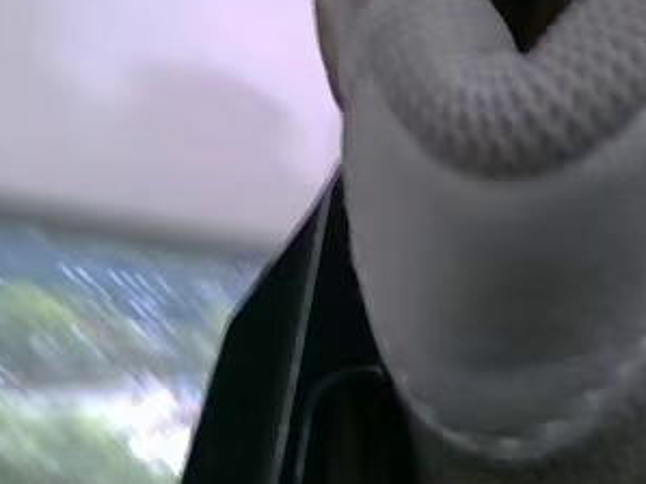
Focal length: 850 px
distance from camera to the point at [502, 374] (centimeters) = 6.1
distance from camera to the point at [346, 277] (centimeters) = 7.0
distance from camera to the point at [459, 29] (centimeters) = 6.2
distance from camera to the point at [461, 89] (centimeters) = 5.8
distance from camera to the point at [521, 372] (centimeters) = 6.1
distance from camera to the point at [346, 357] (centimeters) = 6.5
